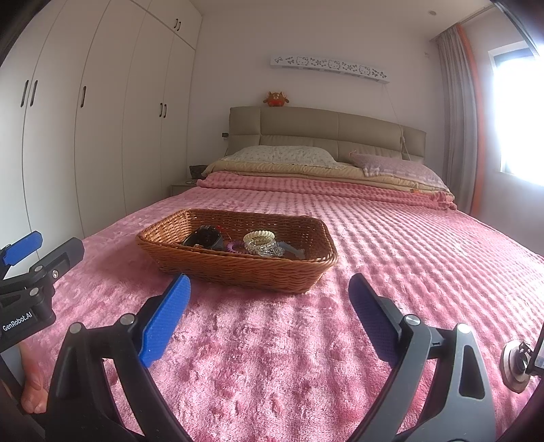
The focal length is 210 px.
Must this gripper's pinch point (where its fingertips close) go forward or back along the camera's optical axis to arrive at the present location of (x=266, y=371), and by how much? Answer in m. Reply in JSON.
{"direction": "forward", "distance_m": 0.024}

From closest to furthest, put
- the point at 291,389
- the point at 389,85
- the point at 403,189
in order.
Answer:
the point at 291,389, the point at 403,189, the point at 389,85

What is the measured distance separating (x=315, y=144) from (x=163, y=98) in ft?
4.492

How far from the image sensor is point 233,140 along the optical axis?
1.750m

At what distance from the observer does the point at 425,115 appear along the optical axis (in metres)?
1.542

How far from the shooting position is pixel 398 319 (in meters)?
0.065

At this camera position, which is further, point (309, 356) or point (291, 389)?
point (309, 356)

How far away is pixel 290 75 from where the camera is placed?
5.377 feet

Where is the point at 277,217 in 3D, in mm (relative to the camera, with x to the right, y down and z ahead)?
(12, -8, 401)

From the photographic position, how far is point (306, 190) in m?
0.991

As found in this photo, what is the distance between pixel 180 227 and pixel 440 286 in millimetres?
497

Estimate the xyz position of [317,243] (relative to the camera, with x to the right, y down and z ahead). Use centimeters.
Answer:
(7.4, 3.6, 33.3)

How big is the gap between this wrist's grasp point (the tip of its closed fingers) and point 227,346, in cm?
11.1

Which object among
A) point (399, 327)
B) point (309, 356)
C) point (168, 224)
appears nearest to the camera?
point (399, 327)

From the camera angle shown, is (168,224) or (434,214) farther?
(434,214)

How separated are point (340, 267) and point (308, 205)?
1.439ft

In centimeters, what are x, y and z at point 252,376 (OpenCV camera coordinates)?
(-1.7, 13.7, 14.8)

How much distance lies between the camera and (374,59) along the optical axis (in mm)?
1452

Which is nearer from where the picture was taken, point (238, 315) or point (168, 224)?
point (238, 315)

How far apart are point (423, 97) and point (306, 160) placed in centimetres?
171.2

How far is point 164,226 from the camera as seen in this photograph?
33.2 centimetres

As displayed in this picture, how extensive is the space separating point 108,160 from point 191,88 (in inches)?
50.87

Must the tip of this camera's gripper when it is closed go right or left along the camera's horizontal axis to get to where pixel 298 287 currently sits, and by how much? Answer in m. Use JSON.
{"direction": "right", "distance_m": 0.033}

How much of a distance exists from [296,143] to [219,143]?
77.7cm

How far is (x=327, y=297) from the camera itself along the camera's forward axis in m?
0.262

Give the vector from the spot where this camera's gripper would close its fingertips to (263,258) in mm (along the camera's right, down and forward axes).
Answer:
(-10, 6, 108)

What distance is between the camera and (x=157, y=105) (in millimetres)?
1345
